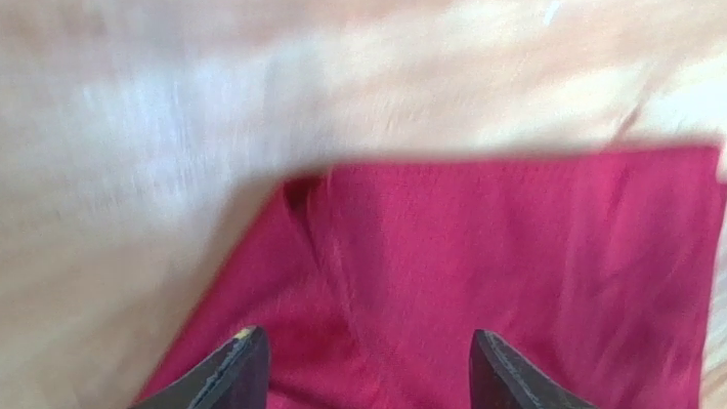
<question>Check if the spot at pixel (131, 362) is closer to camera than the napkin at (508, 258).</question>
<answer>Yep</answer>
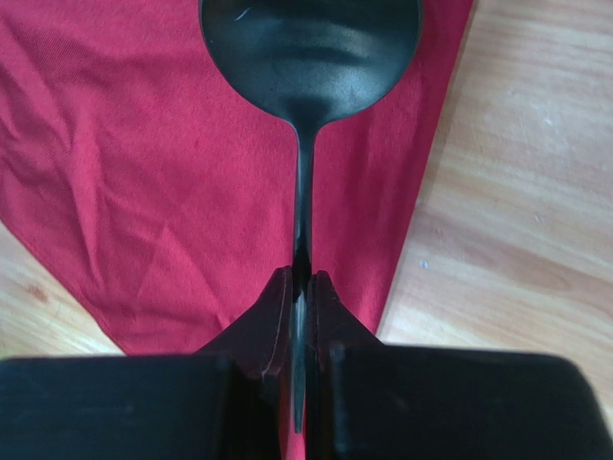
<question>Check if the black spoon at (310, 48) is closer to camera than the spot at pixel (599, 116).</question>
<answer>Yep</answer>
